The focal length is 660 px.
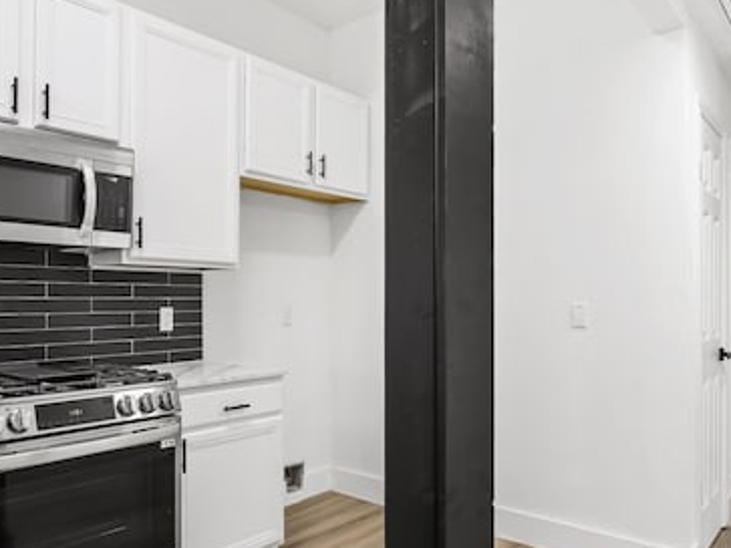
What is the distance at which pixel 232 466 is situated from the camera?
8.72 ft

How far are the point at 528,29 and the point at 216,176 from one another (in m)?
1.68

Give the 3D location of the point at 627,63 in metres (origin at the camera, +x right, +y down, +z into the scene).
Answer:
(1.15, -0.93, 2.98)

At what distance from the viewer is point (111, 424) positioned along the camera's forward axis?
2115 mm

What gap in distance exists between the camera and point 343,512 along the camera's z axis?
11.7 ft

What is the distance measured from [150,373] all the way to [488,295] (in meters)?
1.67

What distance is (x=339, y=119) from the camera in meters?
3.58

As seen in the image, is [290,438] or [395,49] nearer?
[395,49]

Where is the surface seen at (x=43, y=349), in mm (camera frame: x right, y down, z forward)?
(-1303, 306, 2600)

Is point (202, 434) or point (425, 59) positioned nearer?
point (425, 59)

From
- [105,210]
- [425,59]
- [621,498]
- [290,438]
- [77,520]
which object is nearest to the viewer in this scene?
[425,59]

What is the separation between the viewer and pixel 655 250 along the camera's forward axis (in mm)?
2875

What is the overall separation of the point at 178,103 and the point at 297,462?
2.07 m

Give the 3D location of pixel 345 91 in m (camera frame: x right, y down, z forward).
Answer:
(-0.12, -1.04, 3.80)

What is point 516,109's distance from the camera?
3293 mm

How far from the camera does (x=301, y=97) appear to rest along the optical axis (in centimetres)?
332

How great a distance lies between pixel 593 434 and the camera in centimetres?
301

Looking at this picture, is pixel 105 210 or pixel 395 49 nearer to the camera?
pixel 395 49

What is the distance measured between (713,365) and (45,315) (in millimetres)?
3080

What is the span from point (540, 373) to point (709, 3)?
1.77 metres

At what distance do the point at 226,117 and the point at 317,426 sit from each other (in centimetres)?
188

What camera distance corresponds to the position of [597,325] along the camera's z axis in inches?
119

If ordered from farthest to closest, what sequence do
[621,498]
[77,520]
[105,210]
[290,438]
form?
[290,438] > [621,498] > [105,210] > [77,520]
